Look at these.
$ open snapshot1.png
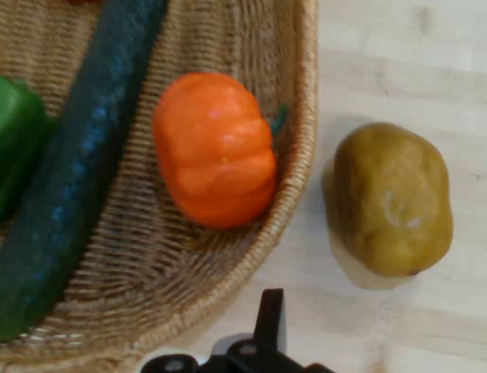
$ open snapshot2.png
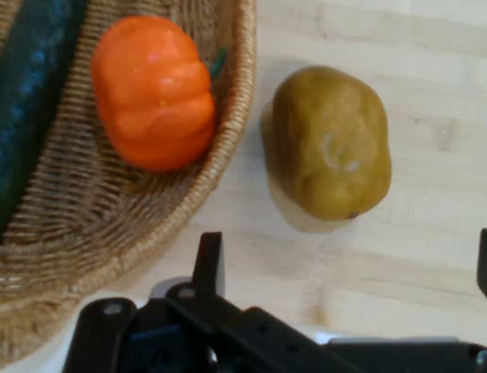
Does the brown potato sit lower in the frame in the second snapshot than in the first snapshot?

No.

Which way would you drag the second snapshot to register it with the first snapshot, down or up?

Down.

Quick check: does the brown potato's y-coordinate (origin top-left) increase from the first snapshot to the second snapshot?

No.

